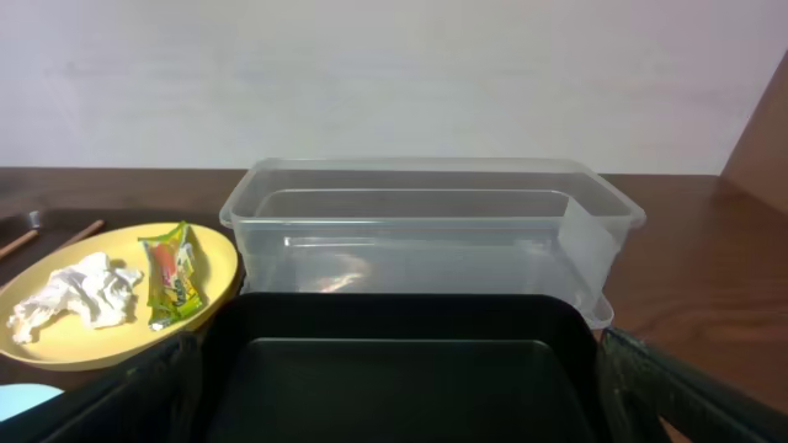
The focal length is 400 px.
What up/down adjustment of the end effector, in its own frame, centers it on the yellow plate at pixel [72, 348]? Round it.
Down by 14cm.
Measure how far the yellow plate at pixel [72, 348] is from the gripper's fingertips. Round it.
Approx. 32cm.
